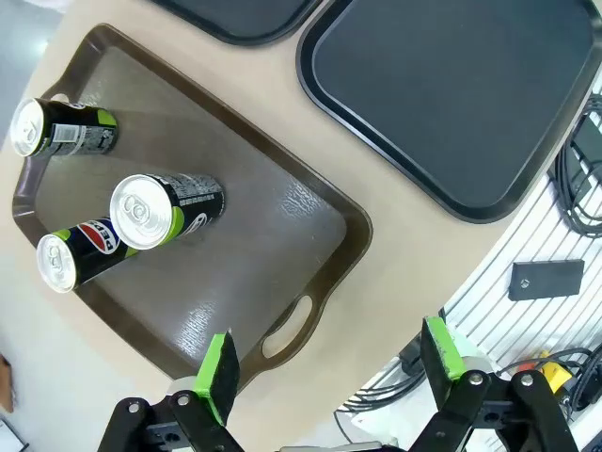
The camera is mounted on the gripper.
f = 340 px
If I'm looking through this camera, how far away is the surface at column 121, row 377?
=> Depth: 38.2cm.
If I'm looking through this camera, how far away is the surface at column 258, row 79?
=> Depth: 30.0cm.
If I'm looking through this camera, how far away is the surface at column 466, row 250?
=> Depth: 32.9cm.
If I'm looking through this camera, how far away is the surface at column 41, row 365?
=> Depth: 39.5cm.
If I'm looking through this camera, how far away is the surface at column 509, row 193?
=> Depth: 31.1cm.
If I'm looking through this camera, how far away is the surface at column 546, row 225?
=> Depth: 47.4cm.
